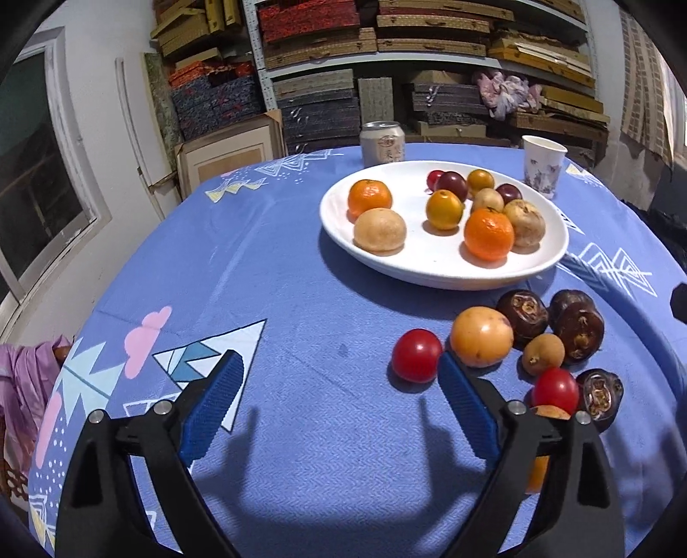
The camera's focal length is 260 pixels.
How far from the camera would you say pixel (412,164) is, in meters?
0.334 meters
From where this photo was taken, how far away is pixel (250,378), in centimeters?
16.5 centimeters
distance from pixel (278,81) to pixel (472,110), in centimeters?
96.8 centimeters
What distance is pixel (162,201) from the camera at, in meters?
1.187 meters
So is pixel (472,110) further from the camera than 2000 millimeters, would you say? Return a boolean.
false
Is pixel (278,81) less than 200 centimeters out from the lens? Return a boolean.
true
